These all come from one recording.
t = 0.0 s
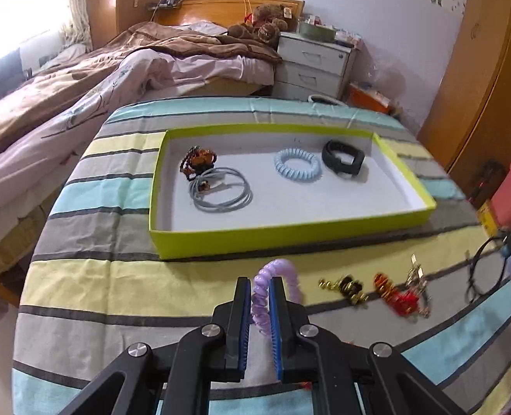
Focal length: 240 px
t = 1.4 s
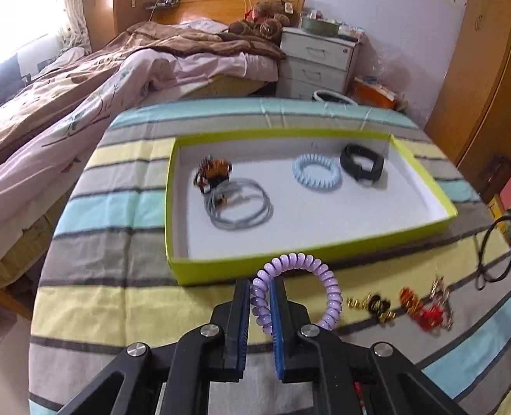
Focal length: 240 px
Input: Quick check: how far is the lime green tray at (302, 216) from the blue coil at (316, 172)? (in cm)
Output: 6.9 centimeters
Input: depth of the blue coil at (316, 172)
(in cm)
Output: That's 25.5 centimeters.
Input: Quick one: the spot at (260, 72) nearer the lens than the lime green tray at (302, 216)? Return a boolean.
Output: false
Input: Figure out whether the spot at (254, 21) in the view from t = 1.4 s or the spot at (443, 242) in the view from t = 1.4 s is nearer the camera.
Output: Going with the spot at (443, 242) in the view from t = 1.4 s.
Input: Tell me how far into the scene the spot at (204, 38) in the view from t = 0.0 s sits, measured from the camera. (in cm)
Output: It's roughly 107.8 centimeters from the lens.
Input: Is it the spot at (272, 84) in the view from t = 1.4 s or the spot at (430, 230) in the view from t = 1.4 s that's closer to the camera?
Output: It's the spot at (430, 230) in the view from t = 1.4 s.
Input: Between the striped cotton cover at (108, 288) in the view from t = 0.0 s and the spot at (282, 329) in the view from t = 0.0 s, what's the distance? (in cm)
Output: Approximately 14.1 centimeters.
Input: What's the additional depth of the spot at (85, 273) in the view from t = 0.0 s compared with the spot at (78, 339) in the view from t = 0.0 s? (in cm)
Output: by 3.6 centimeters
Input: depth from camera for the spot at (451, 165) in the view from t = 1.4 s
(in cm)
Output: Roughly 32.0 centimeters.
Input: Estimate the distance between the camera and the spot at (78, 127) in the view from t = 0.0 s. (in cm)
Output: Its depth is about 44.2 centimeters.
